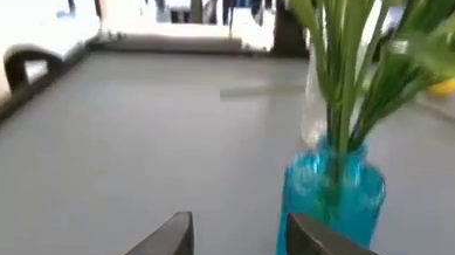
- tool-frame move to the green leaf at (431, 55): Right 0.066 m / up 0.047 m / forward 0.035 m.
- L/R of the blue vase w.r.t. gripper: Right.
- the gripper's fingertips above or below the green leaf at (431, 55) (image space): Below.
